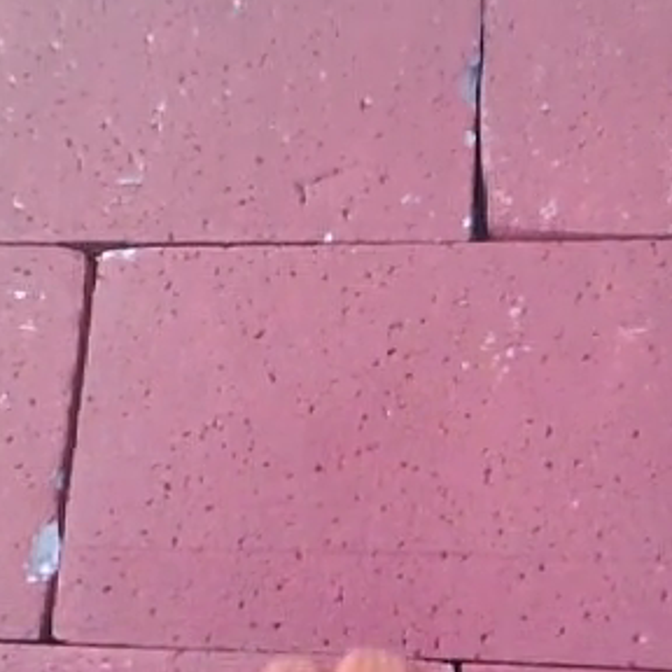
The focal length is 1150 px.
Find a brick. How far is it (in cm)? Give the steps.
Pixel: (647, 456)
Endpoints: (511, 246), (511, 659)
Apparent size = 659 - 246 = 413 px
Real size ≈ 11.7 cm
Depth = focal length × real size / apparent size = 1150 × 11.7 / 413 = 32.6 cm
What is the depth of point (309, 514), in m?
0.318
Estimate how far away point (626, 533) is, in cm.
30.4
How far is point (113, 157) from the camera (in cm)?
35.9
